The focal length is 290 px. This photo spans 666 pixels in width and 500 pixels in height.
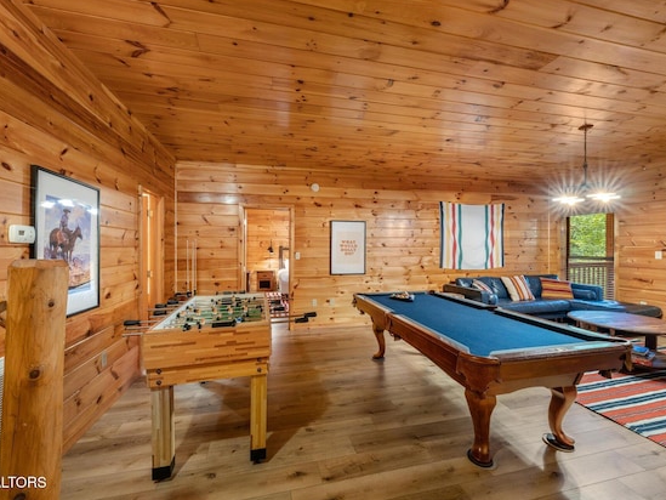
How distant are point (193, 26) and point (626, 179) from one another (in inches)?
256

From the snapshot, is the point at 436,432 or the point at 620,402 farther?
the point at 620,402

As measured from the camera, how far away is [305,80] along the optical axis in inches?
83.1

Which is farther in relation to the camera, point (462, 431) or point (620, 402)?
point (620, 402)

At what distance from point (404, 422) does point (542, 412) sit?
114cm

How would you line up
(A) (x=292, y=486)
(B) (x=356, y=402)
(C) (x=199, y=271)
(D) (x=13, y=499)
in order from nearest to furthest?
(D) (x=13, y=499), (A) (x=292, y=486), (B) (x=356, y=402), (C) (x=199, y=271)

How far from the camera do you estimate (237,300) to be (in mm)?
2666

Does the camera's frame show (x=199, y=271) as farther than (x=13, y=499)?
Yes

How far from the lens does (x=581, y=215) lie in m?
5.57

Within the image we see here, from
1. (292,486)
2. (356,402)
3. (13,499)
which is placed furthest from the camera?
(356,402)

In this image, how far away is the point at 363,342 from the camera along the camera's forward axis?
160 inches

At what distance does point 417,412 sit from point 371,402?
0.38m

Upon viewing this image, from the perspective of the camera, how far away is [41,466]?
0.70m

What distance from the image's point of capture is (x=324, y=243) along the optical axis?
4832 millimetres

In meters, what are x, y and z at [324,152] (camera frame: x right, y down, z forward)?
(-0.12, -1.28, 3.79)

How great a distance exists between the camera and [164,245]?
3.63 m

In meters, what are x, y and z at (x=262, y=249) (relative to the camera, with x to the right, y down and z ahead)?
(-2.05, -0.03, 8.38)

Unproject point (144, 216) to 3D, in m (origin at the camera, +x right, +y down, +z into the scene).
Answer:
(-2.26, -0.40, 3.43)

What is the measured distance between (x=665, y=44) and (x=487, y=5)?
1.24 metres

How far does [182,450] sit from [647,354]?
4.47 meters

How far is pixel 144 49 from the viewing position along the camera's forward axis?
1.74 meters

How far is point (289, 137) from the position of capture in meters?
3.27

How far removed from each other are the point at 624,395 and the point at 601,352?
1535 millimetres
